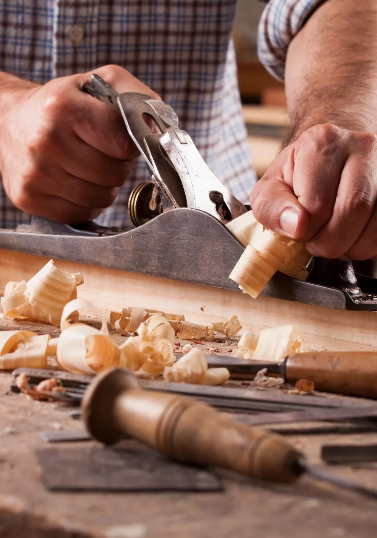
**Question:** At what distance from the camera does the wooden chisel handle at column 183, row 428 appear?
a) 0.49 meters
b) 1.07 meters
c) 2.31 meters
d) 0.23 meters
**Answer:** a

